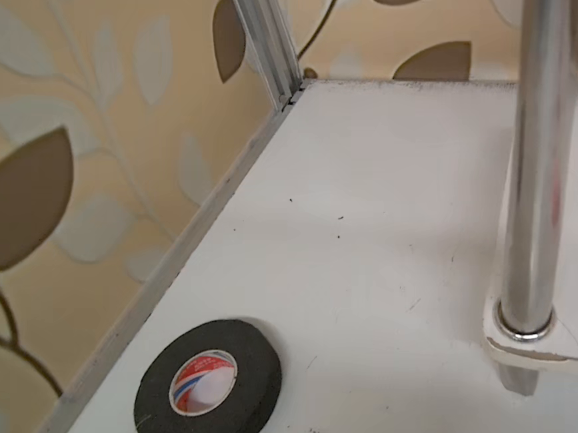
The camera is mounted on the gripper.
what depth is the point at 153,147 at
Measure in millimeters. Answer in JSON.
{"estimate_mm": 478}
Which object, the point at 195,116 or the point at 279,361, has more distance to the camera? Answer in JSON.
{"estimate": "point at 195,116"}
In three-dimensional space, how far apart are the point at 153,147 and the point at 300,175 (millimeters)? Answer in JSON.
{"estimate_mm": 137}
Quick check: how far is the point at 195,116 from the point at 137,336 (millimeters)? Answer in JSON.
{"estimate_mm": 231}
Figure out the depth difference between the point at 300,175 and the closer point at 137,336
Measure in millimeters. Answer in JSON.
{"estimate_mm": 78}
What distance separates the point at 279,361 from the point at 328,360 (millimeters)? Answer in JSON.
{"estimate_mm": 33}
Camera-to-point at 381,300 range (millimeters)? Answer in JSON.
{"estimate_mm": 317}
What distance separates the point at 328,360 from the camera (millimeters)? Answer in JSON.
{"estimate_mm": 300}
